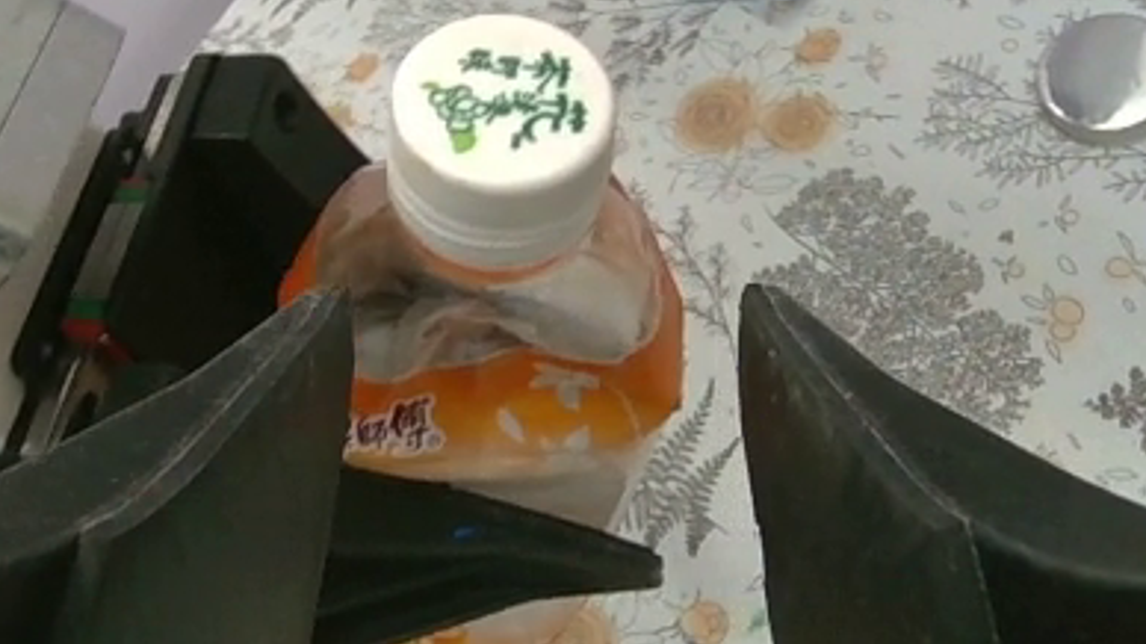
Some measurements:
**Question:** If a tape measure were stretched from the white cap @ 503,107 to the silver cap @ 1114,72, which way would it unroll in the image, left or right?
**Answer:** right

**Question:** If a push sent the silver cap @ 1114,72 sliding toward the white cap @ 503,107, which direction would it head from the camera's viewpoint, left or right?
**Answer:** left

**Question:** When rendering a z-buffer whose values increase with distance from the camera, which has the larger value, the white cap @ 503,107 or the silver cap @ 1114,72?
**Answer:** the silver cap

